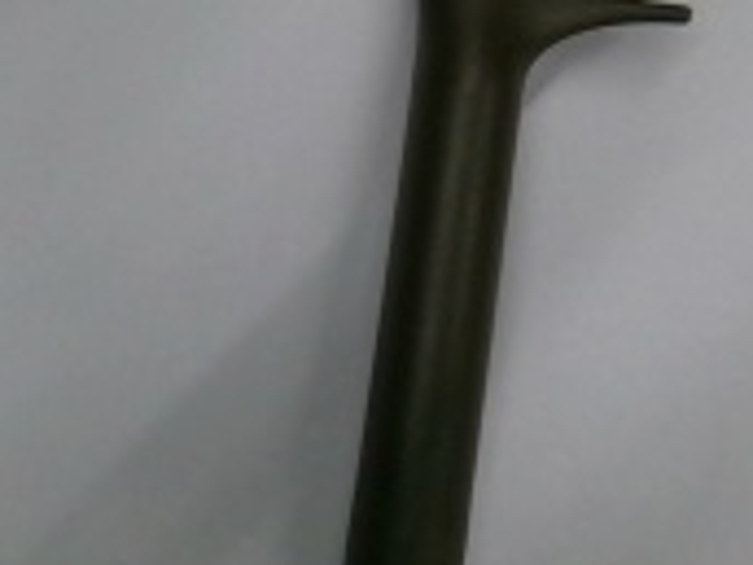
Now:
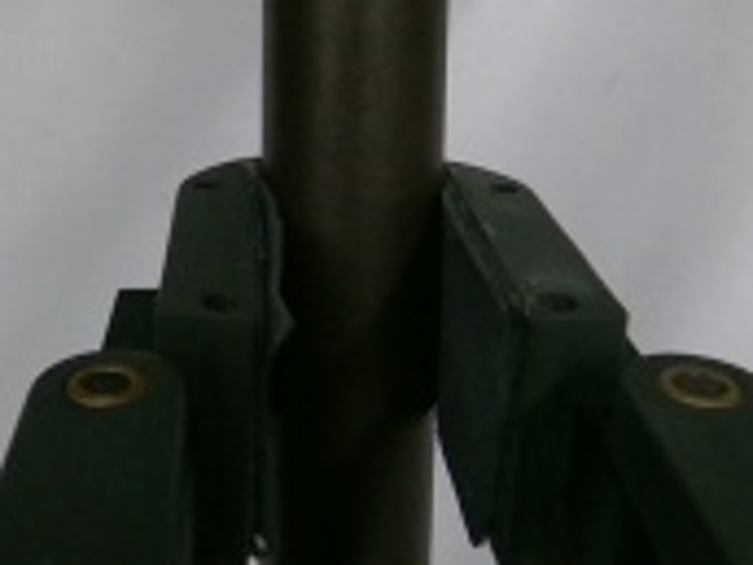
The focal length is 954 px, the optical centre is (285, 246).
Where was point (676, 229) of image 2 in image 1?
out of view
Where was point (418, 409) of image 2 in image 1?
on the gripper
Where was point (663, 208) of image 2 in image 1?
out of view
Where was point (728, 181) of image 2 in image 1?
out of view
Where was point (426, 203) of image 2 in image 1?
on the gripper
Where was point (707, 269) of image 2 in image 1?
out of view
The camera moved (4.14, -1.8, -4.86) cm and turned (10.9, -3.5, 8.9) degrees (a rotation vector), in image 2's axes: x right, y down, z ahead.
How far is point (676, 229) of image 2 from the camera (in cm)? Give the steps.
Match in image 1: out of view, so can't triangulate
Depth by eye ≈ 22.1 cm
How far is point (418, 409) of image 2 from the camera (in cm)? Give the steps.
Match in image 1: it moves with the camera, so can't triangulate
Depth by eye ≈ 9.2 cm
